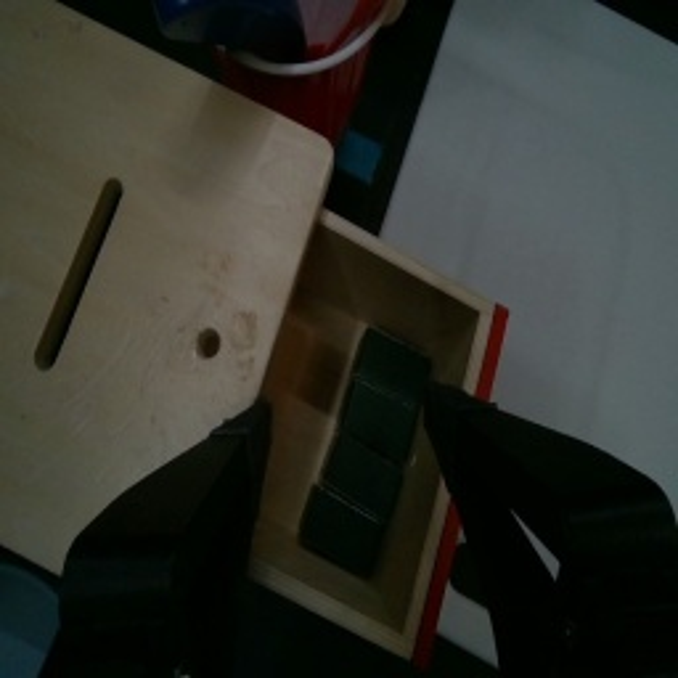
I want to know how far pixel (22, 292) is from the camera. Give it in centimeters.

15.5 cm from the camera.

What's the distance to pixel (507, 279) from the camera position? Give it in centimeters.

Close to 28.4 cm.

How far does pixel (512, 56) lie from the point of view of this shot? Give it in centimeters.

Roughly 30.8 cm.

Give the depth of pixel (610, 239) relative to the camera. Give it in centimeters.

29.1 cm.

Compute the depth of pixel (313, 599) in camera coordinates. Give it in centimeters.

Roughly 15.8 cm from the viewpoint.

How far are pixel (507, 279) and pixel (578, 197) from each other? Give it in centimeters.

It's about 7.3 cm.

Which object lies further away from the lens, pixel (578, 197) or pixel (35, 327)?

I'd go with pixel (578, 197).

